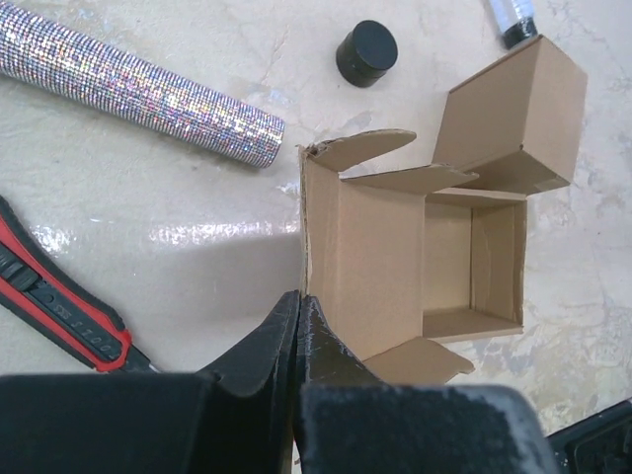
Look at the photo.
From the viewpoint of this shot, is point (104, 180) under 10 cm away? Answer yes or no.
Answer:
No
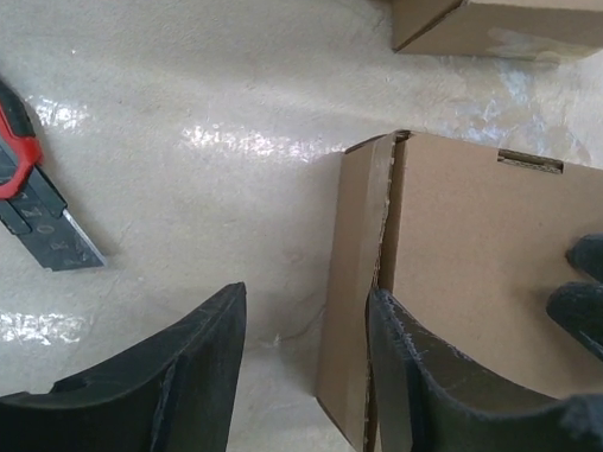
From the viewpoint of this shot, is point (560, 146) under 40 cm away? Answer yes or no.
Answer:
Yes
